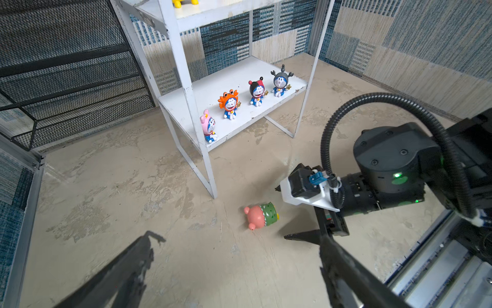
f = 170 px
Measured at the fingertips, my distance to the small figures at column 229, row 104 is 247 millimeters.
